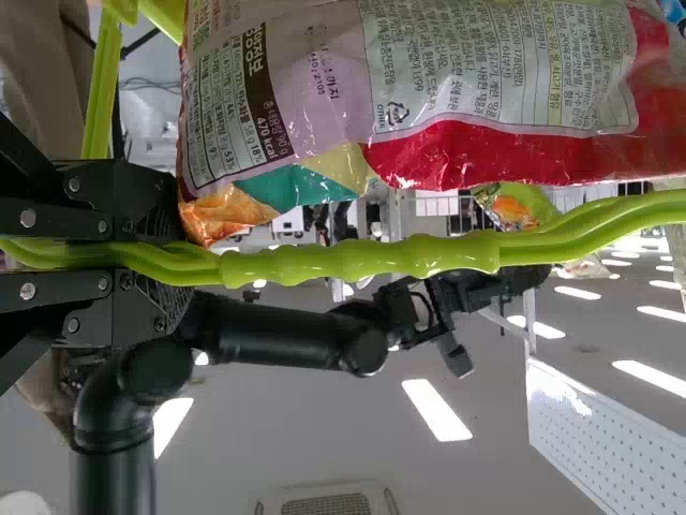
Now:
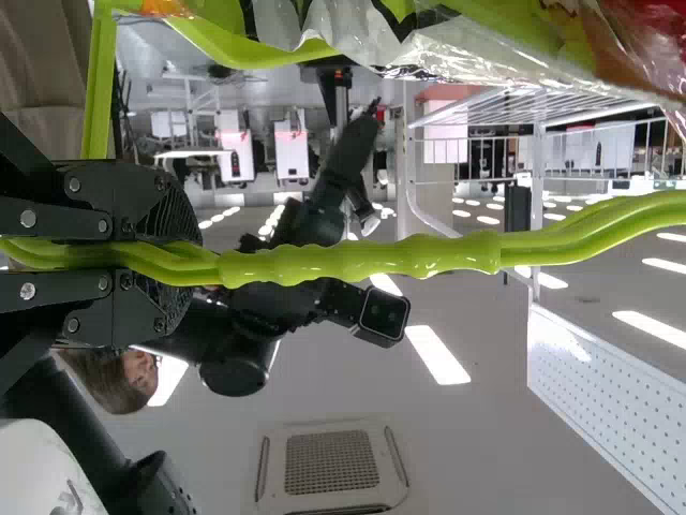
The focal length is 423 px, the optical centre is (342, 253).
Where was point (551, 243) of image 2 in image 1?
moved
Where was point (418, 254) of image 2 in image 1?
moved
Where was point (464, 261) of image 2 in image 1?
moved
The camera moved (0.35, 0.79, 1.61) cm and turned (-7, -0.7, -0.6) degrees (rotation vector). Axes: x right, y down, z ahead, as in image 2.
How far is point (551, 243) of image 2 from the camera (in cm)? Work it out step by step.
In image 1: it moved, so can't triangulate
Depth ≈ 14.3 cm
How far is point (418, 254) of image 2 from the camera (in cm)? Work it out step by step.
In image 1: it moved, so can't triangulate
Depth ≈ 14.4 cm
